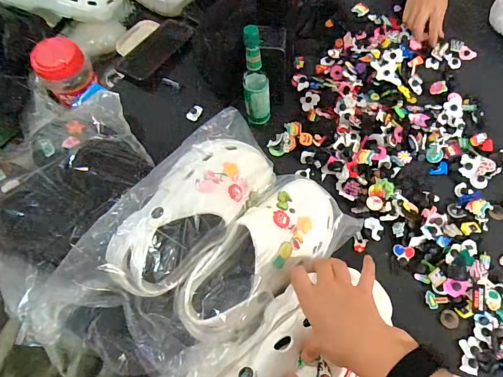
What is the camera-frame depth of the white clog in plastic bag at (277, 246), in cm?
45.7
